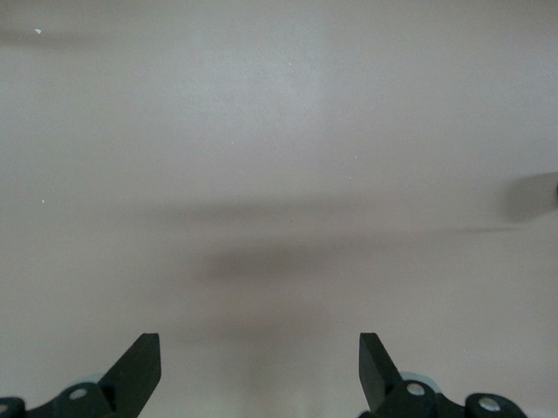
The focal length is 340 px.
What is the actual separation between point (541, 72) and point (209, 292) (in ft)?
2.112

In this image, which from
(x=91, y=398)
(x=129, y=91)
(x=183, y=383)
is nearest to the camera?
(x=91, y=398)

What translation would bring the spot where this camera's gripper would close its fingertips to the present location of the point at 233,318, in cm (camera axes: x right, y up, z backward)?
(-7.6, -12.7, -43.9)

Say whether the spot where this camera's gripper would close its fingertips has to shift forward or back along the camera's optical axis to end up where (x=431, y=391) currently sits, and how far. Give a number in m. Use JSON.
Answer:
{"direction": "back", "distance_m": 0.061}

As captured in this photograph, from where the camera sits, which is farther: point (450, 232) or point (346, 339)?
point (346, 339)

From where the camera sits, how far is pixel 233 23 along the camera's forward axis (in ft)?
1.574

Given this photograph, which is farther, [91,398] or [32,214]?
[32,214]

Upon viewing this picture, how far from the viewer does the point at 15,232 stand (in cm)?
53.9

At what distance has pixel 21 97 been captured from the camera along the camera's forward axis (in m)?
0.487

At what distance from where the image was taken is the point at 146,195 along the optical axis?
1.760ft

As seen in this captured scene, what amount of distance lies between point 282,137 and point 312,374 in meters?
0.447

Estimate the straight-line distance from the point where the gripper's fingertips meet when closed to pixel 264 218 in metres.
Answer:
0.398

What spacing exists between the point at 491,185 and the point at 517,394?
45.5 cm

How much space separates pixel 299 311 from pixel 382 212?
0.228 m

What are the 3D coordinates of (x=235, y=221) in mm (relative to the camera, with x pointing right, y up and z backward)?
(-75, -15, -557)

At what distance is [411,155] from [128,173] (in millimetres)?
452

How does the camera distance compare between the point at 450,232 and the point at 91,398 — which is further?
the point at 450,232

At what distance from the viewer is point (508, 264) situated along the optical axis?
1.999ft

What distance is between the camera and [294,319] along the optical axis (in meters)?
0.611

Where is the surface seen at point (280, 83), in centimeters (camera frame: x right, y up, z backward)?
(-0.2, 19.4, -50.5)

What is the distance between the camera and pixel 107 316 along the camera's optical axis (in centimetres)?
58.7

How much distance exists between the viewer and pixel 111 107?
1.637ft

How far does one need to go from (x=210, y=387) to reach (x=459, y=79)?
0.688 metres

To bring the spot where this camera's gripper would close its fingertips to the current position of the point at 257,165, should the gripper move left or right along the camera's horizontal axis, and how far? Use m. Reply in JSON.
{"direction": "left", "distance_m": 0.028}

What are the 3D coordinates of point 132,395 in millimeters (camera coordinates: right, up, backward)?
(-55, -68, -125)

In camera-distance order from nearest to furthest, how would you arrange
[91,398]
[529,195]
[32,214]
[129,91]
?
[91,398] < [129,91] < [32,214] < [529,195]

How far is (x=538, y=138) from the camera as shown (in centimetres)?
55.1
